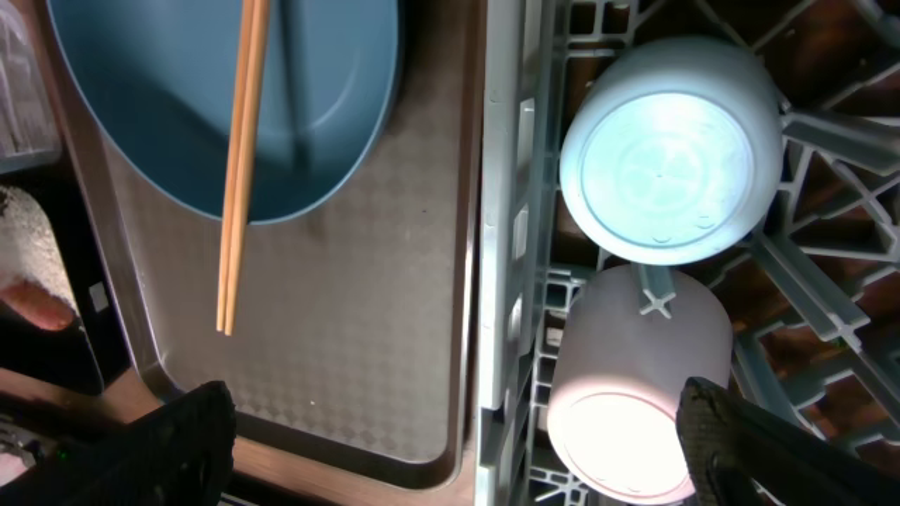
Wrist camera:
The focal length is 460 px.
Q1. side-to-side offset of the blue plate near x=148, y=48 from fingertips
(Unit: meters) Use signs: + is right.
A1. -0.180

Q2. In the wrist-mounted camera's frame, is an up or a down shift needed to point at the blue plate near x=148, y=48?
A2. up

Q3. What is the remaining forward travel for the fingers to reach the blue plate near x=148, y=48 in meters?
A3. 0.224

